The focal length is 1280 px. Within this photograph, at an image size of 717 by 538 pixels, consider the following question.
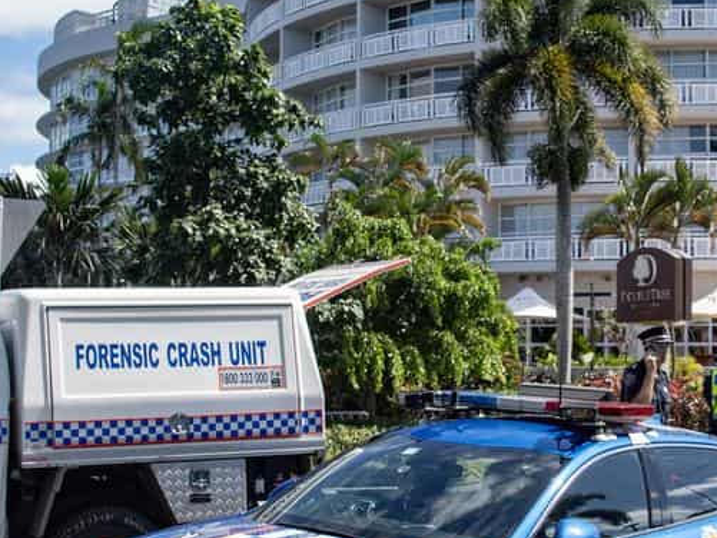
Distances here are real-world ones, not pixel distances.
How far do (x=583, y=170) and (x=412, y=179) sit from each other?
14.8 metres

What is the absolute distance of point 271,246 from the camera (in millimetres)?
17468

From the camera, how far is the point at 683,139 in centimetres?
4215

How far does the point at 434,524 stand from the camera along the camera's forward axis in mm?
5519

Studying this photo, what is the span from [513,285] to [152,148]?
26.6m

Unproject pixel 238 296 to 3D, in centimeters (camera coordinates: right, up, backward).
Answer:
(-86, -20, -935)

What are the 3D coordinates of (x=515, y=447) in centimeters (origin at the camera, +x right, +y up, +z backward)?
(73, -83, -591)

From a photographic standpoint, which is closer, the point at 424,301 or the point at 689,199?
the point at 424,301

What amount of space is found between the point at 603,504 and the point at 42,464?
420cm

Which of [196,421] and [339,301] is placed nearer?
[196,421]

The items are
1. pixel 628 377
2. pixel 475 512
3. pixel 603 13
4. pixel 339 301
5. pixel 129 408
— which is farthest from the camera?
pixel 603 13

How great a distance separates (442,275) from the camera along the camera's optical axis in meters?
21.6

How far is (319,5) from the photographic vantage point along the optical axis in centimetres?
4770

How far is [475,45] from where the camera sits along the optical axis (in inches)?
1695

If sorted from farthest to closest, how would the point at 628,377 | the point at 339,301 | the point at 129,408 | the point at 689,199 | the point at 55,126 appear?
1. the point at 55,126
2. the point at 689,199
3. the point at 339,301
4. the point at 628,377
5. the point at 129,408

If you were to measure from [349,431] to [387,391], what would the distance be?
11.7 feet

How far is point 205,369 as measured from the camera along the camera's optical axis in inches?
361

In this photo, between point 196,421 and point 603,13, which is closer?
point 196,421

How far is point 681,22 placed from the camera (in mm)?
41546

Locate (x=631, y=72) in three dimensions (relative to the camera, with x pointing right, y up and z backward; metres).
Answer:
(5.66, 4.07, -26.02)

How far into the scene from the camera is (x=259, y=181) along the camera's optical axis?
17437 millimetres

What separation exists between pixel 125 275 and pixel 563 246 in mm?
11096

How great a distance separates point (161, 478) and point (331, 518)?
323 centimetres
